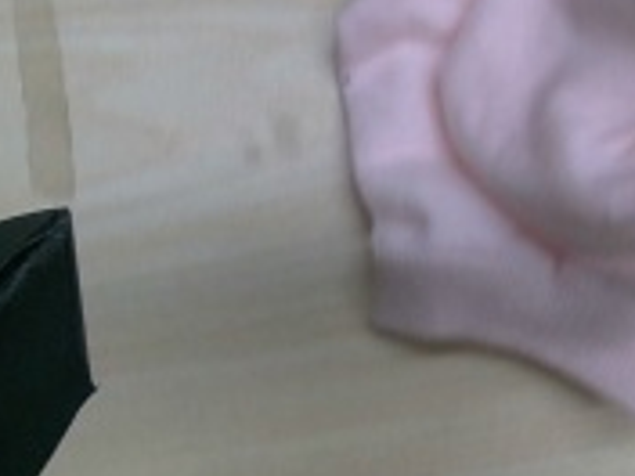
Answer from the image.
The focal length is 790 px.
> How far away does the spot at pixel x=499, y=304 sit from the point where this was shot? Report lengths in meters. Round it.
~0.17 m.
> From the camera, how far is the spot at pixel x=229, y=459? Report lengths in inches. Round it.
~7 in.
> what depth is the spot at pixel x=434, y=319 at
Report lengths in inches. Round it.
~7 in.
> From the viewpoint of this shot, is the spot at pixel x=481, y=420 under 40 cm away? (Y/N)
Y.
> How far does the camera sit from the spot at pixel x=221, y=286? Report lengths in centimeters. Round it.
~17 cm.
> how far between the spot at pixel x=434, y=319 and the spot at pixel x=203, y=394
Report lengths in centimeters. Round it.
~5 cm.
